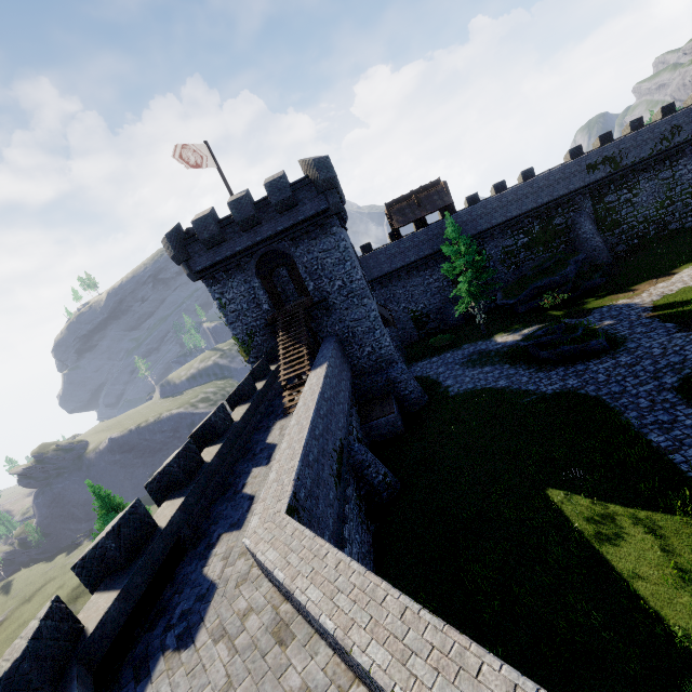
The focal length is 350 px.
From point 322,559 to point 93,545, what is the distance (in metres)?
6.14

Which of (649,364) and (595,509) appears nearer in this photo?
(595,509)

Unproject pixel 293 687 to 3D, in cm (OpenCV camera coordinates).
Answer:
(-83, 538, 546)

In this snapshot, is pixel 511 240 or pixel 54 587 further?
pixel 54 587

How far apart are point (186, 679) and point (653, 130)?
4700cm

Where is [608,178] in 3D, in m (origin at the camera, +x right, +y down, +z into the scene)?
(24.63, -15.69, 32.50)

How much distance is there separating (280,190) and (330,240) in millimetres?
4097

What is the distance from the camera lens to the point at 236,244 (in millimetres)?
21922

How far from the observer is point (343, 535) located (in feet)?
37.8

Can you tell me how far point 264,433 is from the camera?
15.6 metres

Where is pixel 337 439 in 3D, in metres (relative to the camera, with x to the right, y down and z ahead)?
(-0.33, 3.80, 14.06)

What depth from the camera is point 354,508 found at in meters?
14.2

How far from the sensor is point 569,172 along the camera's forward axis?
106 feet

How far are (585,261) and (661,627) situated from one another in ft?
109

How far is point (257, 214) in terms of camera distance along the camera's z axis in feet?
69.5

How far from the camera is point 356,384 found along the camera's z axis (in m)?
24.6

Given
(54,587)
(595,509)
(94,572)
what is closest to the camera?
(94,572)

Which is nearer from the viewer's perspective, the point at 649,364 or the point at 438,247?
the point at 649,364

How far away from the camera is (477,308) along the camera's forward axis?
2948 cm

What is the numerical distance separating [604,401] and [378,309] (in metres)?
15.7

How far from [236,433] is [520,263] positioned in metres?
32.9

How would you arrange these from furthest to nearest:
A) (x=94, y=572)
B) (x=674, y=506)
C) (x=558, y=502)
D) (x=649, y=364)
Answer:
(x=649, y=364) > (x=558, y=502) > (x=674, y=506) > (x=94, y=572)

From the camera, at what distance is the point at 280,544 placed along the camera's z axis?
6996mm
